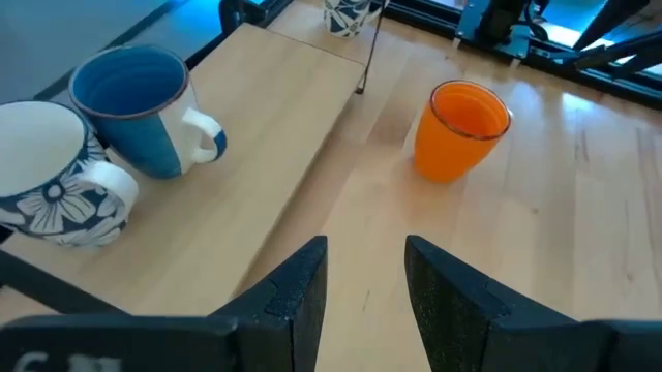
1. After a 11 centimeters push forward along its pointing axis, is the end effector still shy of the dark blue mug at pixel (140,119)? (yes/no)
yes
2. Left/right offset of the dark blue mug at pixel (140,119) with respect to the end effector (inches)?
From here, 6.1 inches left.
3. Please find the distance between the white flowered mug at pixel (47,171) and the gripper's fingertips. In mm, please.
Around 234 millimeters, I'd say.
